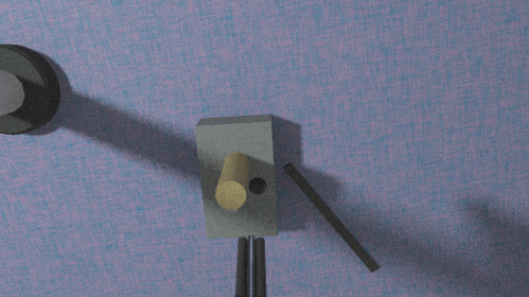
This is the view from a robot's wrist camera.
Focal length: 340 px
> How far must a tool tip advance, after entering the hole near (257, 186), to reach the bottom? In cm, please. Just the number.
2.7
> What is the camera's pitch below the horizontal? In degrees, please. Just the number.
72
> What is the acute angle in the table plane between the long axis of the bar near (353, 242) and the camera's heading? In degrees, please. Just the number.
37
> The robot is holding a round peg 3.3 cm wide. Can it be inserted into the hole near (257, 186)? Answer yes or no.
No
